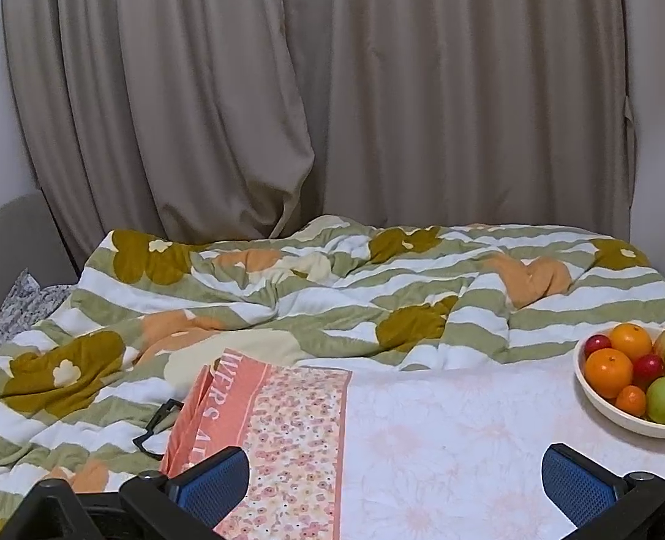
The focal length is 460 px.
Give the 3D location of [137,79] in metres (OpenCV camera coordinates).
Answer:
(-0.662, -0.656, 1.346)

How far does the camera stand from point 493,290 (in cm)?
96.2

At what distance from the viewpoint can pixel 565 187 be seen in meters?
1.518

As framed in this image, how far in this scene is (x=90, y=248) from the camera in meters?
1.603

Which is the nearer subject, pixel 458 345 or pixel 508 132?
pixel 458 345

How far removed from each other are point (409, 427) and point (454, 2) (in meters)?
1.351

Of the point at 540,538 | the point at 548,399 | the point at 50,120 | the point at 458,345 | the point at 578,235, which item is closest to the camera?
the point at 540,538

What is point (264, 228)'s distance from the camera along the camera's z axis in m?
1.593

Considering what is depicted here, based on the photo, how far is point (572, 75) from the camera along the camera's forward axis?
4.325 feet

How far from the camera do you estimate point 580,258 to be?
1113 millimetres

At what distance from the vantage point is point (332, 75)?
1383 millimetres

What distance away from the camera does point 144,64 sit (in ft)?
4.356

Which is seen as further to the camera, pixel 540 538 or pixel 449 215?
pixel 449 215

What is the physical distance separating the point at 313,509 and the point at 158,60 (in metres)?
1.440

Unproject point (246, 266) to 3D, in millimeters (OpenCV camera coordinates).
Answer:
(-235, -15, 1240)

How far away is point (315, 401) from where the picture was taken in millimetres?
504

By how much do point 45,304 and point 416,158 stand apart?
1.300m

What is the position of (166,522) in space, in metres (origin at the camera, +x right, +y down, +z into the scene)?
(-0.034, 0.046, 0.074)

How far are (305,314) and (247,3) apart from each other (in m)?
0.985

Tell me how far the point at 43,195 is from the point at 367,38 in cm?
129.0

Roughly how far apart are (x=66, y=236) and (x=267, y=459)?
1.545 metres

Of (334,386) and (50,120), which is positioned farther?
(50,120)

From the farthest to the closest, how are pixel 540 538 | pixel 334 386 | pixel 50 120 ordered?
pixel 50 120 > pixel 334 386 > pixel 540 538
